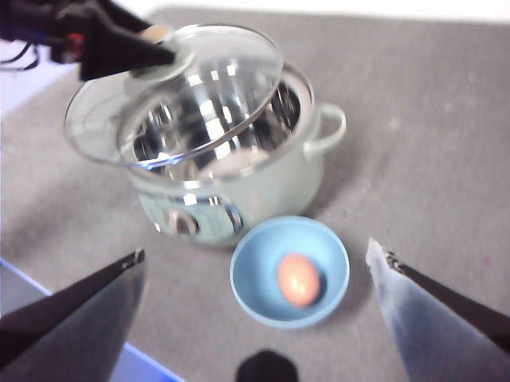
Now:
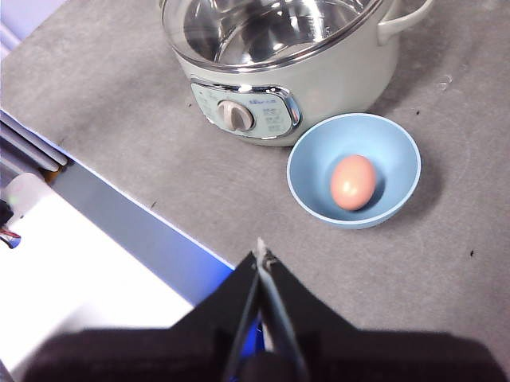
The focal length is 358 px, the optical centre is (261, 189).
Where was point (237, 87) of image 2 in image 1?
[181, 197]
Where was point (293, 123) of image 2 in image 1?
[235, 227]
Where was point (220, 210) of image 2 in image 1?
[163, 315]
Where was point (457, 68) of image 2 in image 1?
[374, 175]
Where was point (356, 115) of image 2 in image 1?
[291, 218]
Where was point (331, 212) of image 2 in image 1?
[275, 311]
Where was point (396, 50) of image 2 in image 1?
[320, 163]
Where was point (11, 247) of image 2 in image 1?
out of view
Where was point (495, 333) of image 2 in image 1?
out of view
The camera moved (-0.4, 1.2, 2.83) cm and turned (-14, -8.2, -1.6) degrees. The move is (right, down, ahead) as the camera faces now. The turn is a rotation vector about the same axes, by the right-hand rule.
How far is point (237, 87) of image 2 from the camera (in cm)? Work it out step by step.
Match in image 1: (181, 197)
Lens distortion: small
Corrected for the turn = (181, 197) rotated by (14, 8.2, 1.6) degrees = (233, 107)
Disparity in y = 107 - 87 = 20 px
Pixels from centre = 107 - 189 = -82 px
Depth = (focal length · move down - pixels from centre · move ahead) / disparity = (358 · 1.2 - (-82) · 2.83) / 20 = (429.6 - (-232.06)) / 20 = 661.66 / 20 = 33.1 cm
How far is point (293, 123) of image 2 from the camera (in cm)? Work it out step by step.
Match in image 1: (235, 227)
Lens distortion: small
Corrected for the turn = (235, 227) rotated by (14, 8.2, 1.6) degrees = (287, 139)
Disparity in y = 139 - 123 = 16 px
Pixels from centre = 139 - 189 = -50 px
Depth = (focal length · move down - pixels from centre · move ahead) / disparity = (358 · 1.2 - (-50) · 2.83) / 16 = (429.6 - (-141.5)) / 16 = 571.1 / 16 = 35.7 cm
